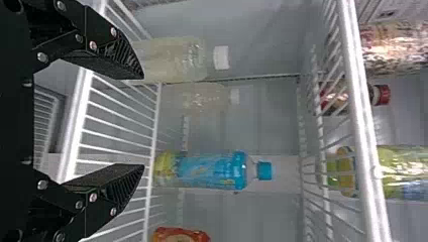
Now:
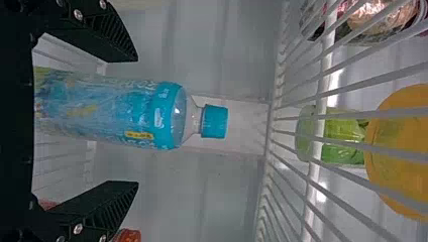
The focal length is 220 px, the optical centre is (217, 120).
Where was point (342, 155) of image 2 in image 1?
[341, 182]
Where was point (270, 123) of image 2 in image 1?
[301, 168]
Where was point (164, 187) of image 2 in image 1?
[232, 224]
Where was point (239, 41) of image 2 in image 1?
[271, 116]
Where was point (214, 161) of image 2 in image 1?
[266, 201]
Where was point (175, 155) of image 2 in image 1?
[237, 199]
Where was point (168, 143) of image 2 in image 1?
[241, 185]
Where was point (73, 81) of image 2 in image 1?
[191, 156]
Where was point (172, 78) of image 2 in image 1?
[229, 145]
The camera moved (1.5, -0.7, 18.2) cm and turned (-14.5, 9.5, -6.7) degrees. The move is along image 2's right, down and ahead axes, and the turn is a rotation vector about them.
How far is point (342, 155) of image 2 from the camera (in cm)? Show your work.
Same point in image 1: (341, 182)
Lens distortion: small
Corrected for the turn = (341, 182) rotated by (14.5, -9.5, 6.7) degrees = (289, 133)
Parallax in x = 289 − 342 = -53 px
Pixels from centre = 289 − 217 = 72 px
Depth = (focal length × move right − pixels from centre × move ahead) ÷ parallax = (220 × 1.5 − 72 × 18.2) ÷ (-53) = (330 − 1310.4) ÷ (-53) = -980.4 ÷ (-53) = 18.5 cm
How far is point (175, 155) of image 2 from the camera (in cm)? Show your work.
Same point in image 1: (237, 199)
Lens distortion: small
Corrected for the turn = (237, 199) rotated by (14.5, -9.5, 6.7) degrees = (195, 140)
Parallax in x = 195 − 175 = 20 px
Pixels from centre = 195 − 217 = -22 px
Depth = (focal length × move right − pixels from centre × move ahead) ÷ parallax = (220 × 1.5 − (-22) × 18.2) ÷ 20 = (330 − (-400.4)) ÷ 20 = 730.4 ÷ 20 = 36.5 cm
